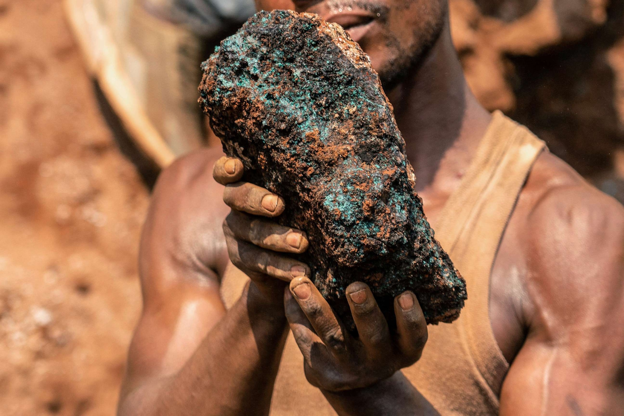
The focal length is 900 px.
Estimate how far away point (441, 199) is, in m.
0.81
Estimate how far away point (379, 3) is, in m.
0.74
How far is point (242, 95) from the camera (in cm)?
60.7
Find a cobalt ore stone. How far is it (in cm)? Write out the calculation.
Position in the image: (329, 158)
Edge pixels: (244, 25), (434, 322)
Apparent size = √((434 − 244)² + (322 − 25)²) = 353 px
Actual size ≈ 23.5 cm
Distance = focal length × actual size ÷ apparent size = 900 × 23.5 ÷ 353 = 59.9 cm
